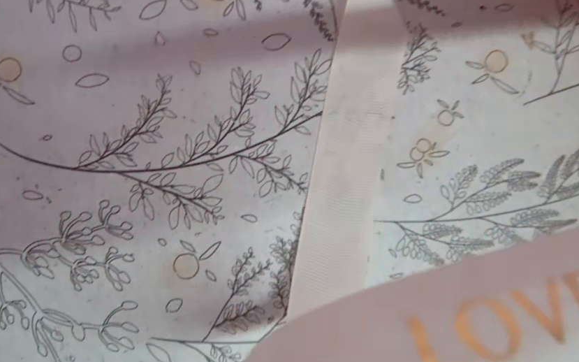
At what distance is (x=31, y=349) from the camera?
0.536 feet

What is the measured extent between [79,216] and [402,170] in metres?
0.12

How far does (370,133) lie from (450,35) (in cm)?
4.6

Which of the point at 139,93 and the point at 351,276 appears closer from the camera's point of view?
the point at 139,93

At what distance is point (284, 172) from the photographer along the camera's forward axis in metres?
0.17

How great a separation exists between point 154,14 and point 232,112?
0.04m

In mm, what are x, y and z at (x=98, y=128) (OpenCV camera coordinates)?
(-68, -17, 158)

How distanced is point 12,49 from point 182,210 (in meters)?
0.08

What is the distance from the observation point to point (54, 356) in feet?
0.54

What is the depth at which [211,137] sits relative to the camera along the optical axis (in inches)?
6.52

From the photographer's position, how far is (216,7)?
0.16 m

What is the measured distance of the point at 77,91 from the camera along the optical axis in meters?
0.16

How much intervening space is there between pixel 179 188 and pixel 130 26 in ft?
0.18

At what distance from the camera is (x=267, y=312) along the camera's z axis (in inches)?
6.96

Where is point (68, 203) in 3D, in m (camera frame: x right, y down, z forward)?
(-0.079, 0.007, 0.160)

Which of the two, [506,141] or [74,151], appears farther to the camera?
[506,141]

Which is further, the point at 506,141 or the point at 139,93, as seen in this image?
the point at 506,141

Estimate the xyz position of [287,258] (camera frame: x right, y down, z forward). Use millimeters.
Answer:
(-2, 25, 176)

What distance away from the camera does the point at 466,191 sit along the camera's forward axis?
7.27 inches

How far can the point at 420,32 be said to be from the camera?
175 millimetres

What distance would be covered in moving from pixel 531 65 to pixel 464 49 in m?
0.03
